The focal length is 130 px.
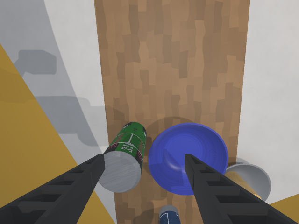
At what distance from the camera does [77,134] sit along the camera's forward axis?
11.20 inches

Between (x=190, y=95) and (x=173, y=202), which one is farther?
(x=173, y=202)

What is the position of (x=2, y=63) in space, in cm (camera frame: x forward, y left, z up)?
(101.2, 111.2, 36.7)

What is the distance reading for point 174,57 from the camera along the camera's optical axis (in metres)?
0.25

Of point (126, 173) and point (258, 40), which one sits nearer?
point (126, 173)

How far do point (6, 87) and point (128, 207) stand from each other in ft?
4.47

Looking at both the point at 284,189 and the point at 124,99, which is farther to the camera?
the point at 284,189

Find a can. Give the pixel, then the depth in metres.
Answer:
(125,159), 0.145 metres

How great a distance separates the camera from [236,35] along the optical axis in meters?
0.24

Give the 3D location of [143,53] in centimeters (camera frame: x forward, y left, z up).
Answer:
(25.0, 1.1, 10.9)

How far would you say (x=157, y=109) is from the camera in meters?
0.27

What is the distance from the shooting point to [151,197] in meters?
0.31

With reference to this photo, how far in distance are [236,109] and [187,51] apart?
14.9cm

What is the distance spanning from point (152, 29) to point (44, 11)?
20.0 cm

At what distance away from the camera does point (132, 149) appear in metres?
0.16

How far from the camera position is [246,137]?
10.84 inches

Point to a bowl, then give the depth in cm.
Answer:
(175, 150), 28.0 cm

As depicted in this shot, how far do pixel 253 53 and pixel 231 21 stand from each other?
0.07m

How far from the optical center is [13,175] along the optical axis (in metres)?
1.19
